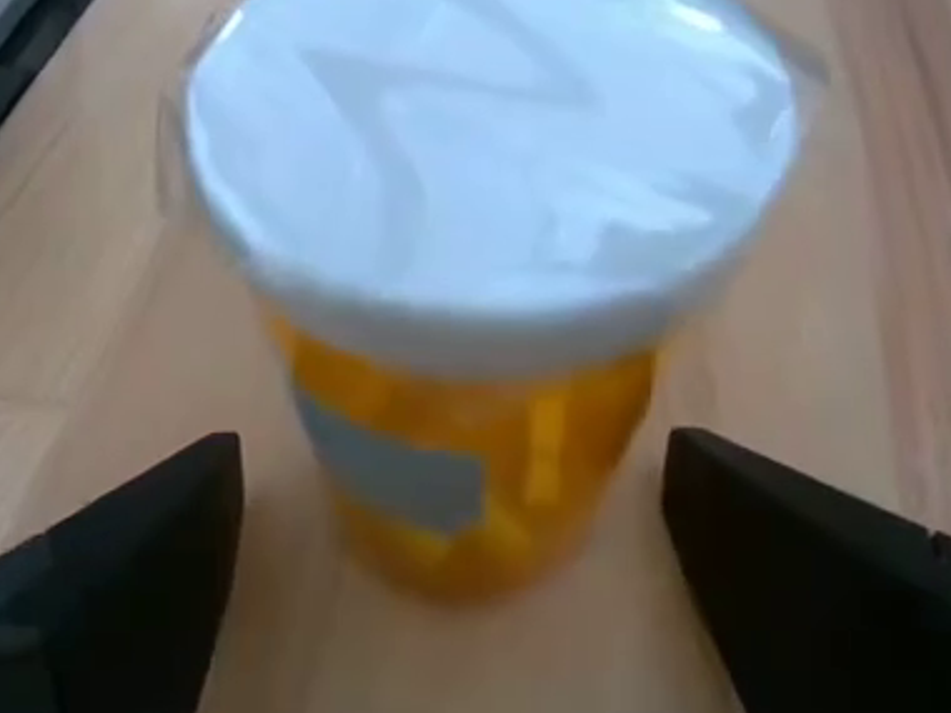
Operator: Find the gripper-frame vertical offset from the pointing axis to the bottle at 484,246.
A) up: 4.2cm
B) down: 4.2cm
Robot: A) up: 4.2cm
